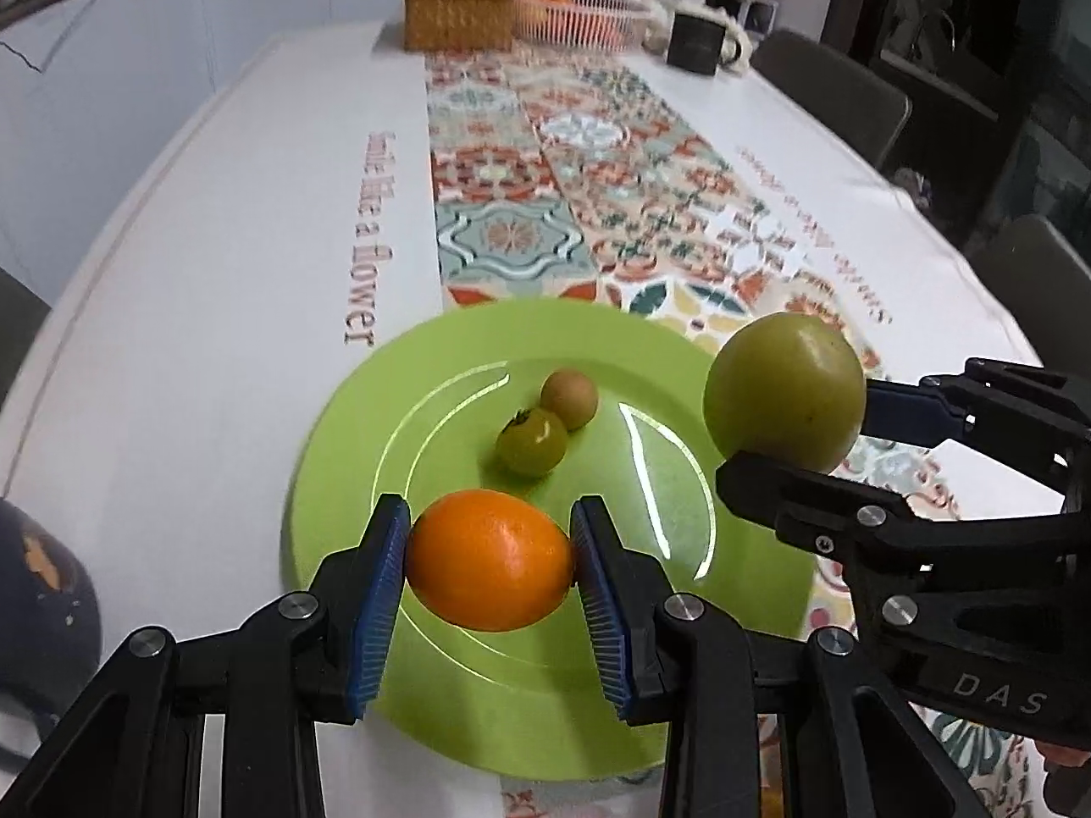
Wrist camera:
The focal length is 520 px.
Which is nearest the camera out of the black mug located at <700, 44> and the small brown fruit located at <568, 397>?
The small brown fruit.
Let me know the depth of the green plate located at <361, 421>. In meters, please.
0.220 meters.
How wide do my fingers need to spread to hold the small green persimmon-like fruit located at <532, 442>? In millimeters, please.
31 millimeters.
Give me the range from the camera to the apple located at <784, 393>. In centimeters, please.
11.7 centimeters.
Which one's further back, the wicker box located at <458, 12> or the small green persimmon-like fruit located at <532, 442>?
The wicker box.
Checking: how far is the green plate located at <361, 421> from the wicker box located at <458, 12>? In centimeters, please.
66.1 centimeters.
